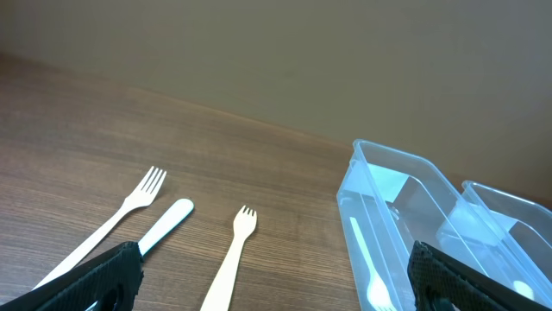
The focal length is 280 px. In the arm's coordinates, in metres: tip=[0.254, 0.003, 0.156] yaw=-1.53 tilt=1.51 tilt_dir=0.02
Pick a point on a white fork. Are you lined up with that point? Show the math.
White fork: pixel (141, 198)
Where the gripper would land, going straight down: below the image
Error right in the image: about -0.116 m
Error up in the image: about 0.194 m
Image right, in the arm's axes = (cos(yaw), sin(yaw)) = (cos(-1.53), sin(-1.53)) = (0.041, -0.999)
Image up, in the arm's axes = (-sin(yaw), cos(yaw)) = (0.999, 0.041)
Move = error right * image right + error up * image up = -0.116 * (0.041, -0.999) + 0.194 * (0.999, 0.041) = (0.189, 0.124) m
Goal = tip + move = (0.254, 0.003) + (0.189, 0.124) = (0.443, 0.127) m
Distance to move = sqrt(0.189^2 + 0.124^2) = 0.226 m
Lined up (within 0.02 m)? 0.226 >= 0.02, so no
